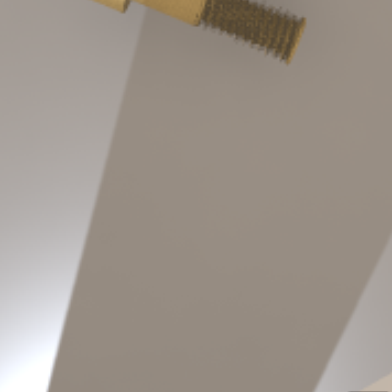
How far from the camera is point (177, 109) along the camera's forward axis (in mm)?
332

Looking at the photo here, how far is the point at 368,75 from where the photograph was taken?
32.0cm

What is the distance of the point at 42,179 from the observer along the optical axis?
13.64 inches

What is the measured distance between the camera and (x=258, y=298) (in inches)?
13.94

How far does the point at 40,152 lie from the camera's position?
13.51 inches

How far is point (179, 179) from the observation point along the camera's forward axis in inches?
13.42

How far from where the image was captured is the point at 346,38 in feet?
1.04
